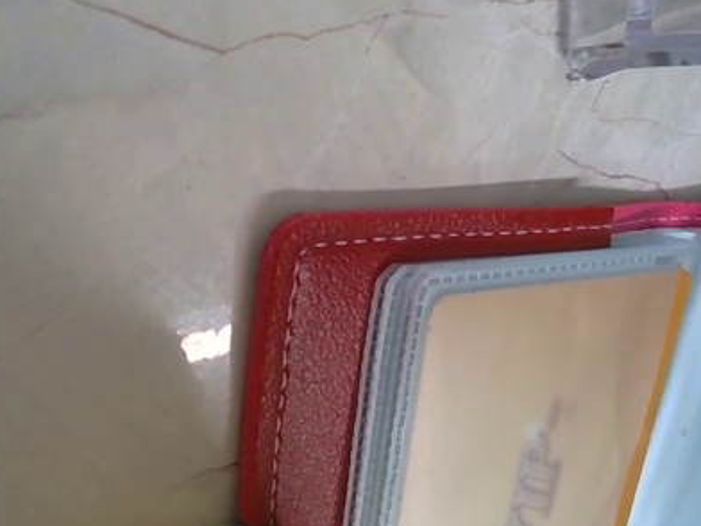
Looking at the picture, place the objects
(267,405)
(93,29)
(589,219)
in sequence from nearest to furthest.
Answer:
(93,29), (267,405), (589,219)

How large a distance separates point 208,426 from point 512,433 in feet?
0.157

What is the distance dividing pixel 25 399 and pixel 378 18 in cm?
5.6

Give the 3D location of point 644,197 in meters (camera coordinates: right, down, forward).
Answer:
(0.049, -0.011, 0.125)

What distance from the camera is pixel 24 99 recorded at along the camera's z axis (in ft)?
0.198

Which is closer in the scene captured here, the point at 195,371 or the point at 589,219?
the point at 195,371

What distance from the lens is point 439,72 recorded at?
0.293 ft

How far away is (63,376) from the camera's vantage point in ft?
0.227

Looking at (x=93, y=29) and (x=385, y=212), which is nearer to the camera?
(x=93, y=29)

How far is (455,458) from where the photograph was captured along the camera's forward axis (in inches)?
3.97

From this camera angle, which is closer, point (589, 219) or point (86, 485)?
point (86, 485)

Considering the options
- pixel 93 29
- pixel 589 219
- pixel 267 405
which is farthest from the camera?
pixel 589 219

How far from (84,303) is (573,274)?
0.227 ft

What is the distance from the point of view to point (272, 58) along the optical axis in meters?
0.075

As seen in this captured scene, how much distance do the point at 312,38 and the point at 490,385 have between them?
5.3cm

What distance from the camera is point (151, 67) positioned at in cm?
6.7

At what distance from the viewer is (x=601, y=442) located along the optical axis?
4.82 inches

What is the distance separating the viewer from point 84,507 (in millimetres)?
75

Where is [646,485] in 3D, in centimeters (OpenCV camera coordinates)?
(5.8, 4.4, 14.4)

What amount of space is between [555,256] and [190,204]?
5.5 centimetres

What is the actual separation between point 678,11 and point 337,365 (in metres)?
0.075

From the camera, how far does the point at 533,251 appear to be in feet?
0.346

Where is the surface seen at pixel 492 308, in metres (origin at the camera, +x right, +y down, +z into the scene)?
(0.019, 0.006, 0.097)
